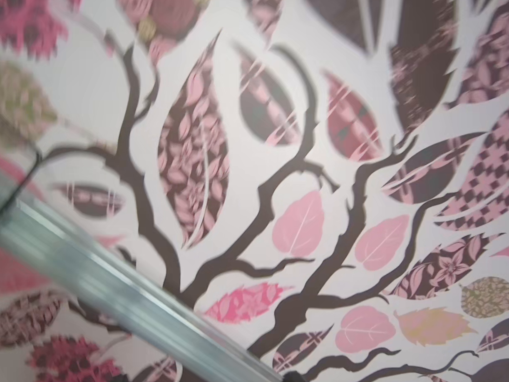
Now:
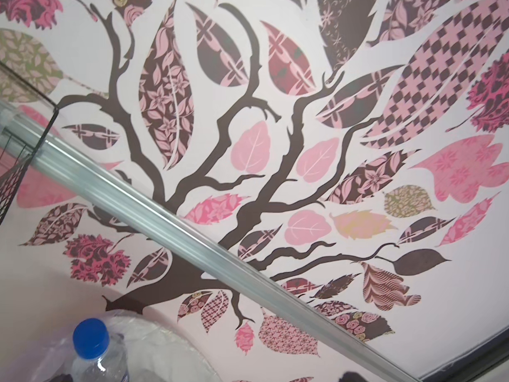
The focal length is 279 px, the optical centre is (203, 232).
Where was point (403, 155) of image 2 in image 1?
[484, 240]
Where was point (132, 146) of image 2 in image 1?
[142, 216]
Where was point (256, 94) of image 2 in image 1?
[309, 157]
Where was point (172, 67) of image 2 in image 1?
[205, 118]
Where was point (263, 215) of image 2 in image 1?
[309, 312]
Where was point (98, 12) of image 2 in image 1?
[114, 44]
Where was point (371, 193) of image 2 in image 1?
[445, 285]
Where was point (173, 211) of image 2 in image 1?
[190, 305]
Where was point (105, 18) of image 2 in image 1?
[123, 51]
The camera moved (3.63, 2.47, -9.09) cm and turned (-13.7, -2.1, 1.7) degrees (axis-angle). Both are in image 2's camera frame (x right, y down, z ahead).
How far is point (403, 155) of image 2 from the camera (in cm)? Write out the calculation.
In image 1: (484, 240)
Lens distortion: small, but non-square pixels can throw off triangulation
Estimated depth ≈ 35.0 cm
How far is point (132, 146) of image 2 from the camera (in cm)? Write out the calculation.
In image 1: (142, 216)
Lens distortion: small, but non-square pixels can throw off triangulation
Estimated depth ≈ 30.8 cm
